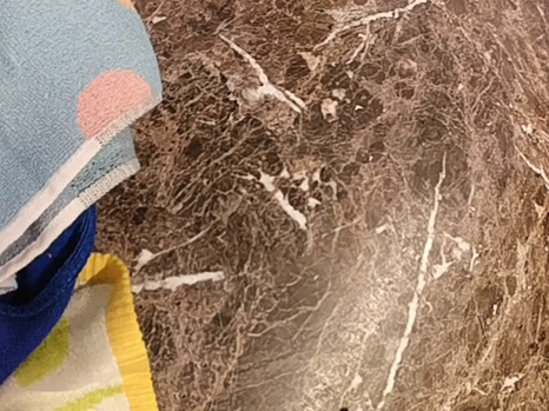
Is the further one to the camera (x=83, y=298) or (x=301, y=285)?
(x=301, y=285)

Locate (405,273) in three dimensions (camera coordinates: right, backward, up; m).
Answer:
(0.084, -0.246, -0.043)

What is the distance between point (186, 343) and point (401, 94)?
219mm

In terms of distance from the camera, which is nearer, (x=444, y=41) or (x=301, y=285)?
(x=301, y=285)

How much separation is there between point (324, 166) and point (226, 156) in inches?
2.35

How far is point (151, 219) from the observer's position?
0.20m

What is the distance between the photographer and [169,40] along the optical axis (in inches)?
8.76

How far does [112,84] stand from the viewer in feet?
0.54

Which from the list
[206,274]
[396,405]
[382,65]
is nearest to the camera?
[206,274]

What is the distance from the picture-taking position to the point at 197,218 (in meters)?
0.21

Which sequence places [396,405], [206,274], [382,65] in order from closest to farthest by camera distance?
[206,274] → [396,405] → [382,65]

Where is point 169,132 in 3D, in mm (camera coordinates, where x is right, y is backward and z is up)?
(-57, -212, 40)

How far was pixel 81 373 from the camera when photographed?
0.15 meters

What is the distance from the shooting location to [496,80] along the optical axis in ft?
1.08

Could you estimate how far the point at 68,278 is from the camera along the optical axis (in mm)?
157

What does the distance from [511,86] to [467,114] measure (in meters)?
0.09

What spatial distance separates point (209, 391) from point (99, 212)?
0.11m

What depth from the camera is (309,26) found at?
26.1cm

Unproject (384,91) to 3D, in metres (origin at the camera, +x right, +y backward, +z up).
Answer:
(0.077, -0.271, 0.081)

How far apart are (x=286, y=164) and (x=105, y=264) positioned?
0.12 meters

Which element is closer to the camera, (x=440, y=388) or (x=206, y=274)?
(x=206, y=274)

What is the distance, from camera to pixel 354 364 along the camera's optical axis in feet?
0.73

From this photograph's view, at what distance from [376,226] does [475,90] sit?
0.564 ft
